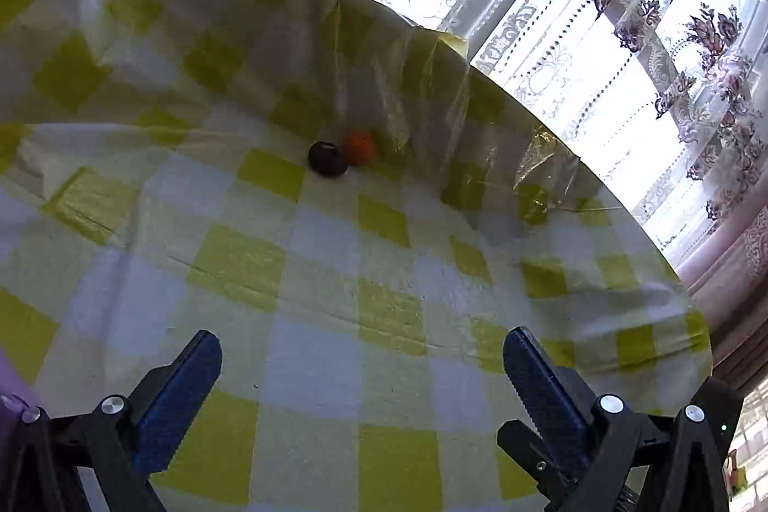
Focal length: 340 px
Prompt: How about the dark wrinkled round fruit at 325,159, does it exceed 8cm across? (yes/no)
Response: No.

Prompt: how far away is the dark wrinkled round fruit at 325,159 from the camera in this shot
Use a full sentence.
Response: The distance from the camera to the dark wrinkled round fruit at 325,159 is 13in.

